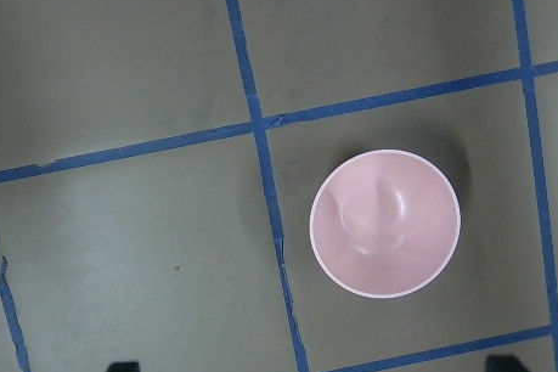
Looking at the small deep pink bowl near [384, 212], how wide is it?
11.7 cm
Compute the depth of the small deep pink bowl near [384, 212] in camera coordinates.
49.0 cm
